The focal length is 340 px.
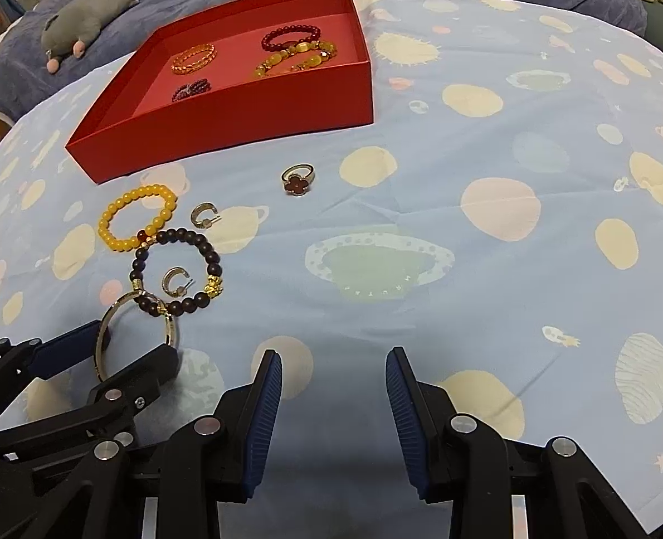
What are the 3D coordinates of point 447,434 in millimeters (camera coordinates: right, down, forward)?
(28, 40, 74)

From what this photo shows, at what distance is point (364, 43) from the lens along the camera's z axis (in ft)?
0.634

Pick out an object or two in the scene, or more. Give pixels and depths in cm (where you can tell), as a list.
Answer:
- bed (526, 135): 19.9 cm
- gold bangle (137, 333)

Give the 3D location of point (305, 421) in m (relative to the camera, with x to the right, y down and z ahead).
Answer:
(-0.012, 0.066, 0.140)

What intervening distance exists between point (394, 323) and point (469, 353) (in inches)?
1.47

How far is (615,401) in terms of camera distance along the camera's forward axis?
115 millimetres

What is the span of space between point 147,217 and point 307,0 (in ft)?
1.022

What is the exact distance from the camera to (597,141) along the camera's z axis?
0.189m

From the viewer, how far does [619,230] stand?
0.509 ft

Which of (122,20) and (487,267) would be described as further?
(122,20)

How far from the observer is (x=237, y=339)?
0.164 metres

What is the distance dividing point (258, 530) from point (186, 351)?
0.096 metres

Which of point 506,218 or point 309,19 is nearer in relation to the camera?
point 506,218

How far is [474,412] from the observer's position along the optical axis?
5.10 inches

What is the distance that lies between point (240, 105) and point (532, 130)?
200 mm

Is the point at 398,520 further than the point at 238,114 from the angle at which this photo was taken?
No

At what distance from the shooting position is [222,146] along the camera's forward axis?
0.230 m

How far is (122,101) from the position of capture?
274 millimetres
